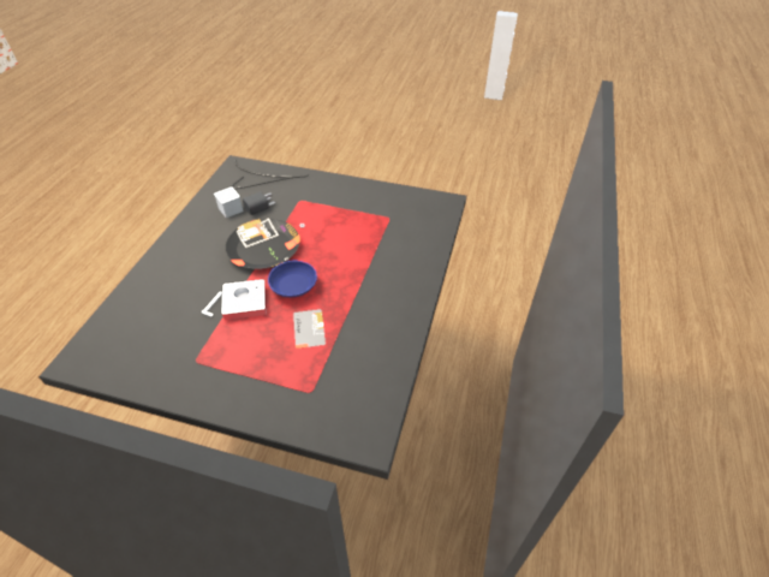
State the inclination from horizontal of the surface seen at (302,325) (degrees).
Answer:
0
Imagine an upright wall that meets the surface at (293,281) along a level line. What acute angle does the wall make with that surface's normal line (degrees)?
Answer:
0
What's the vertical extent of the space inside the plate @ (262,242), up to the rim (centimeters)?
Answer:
1.1
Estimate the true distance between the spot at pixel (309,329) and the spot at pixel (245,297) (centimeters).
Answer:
14.5
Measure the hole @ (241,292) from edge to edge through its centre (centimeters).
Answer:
3.3
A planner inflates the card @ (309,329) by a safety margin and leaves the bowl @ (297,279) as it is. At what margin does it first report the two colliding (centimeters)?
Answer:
3.0
